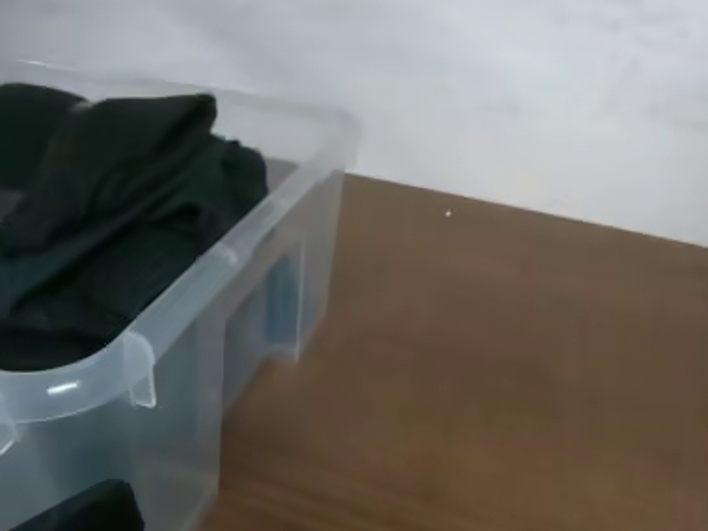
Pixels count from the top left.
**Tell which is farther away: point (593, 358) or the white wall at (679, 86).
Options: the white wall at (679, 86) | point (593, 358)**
the white wall at (679, 86)

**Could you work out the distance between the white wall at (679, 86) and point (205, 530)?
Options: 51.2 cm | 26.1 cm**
51.2 cm

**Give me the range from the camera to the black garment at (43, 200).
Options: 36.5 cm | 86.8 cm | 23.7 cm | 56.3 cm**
23.7 cm

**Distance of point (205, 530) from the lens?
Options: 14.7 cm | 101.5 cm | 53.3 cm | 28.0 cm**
28.0 cm

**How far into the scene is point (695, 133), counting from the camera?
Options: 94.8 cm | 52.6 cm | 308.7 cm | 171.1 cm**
52.6 cm

